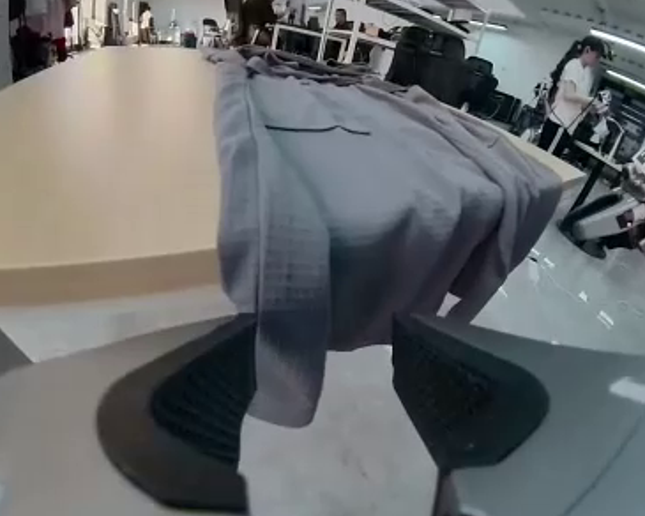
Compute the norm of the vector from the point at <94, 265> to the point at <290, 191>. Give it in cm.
9 centimetres
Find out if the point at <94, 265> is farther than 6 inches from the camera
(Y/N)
N
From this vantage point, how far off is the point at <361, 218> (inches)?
5 inches
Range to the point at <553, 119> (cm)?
141 centimetres
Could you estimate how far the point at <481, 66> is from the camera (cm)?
204 centimetres
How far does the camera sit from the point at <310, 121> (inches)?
9 inches
